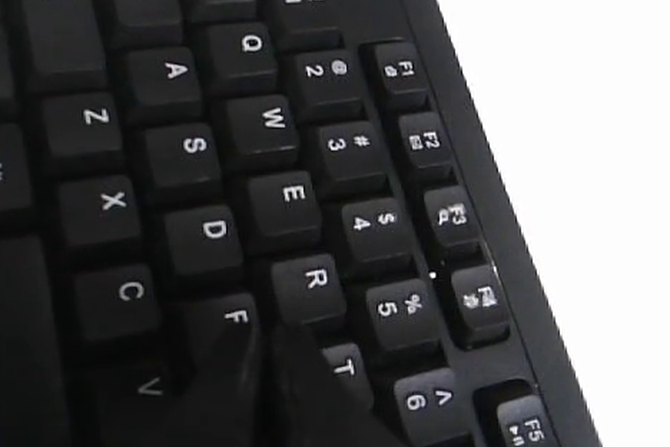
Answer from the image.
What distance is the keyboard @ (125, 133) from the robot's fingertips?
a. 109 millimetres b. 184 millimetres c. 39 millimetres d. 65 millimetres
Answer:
d.
